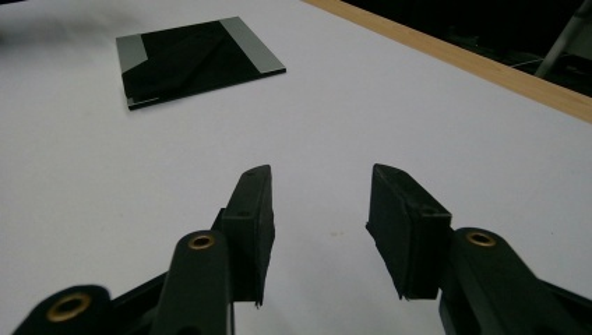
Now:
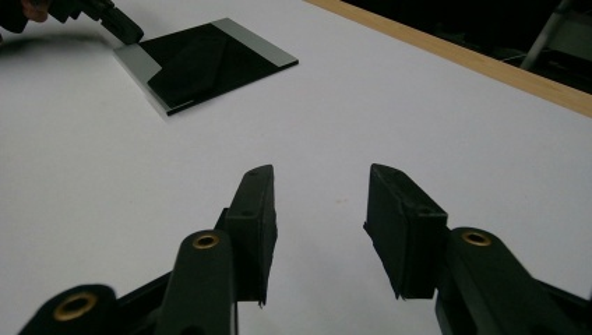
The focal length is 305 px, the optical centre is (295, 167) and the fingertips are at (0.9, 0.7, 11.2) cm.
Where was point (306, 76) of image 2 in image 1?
[295, 81]
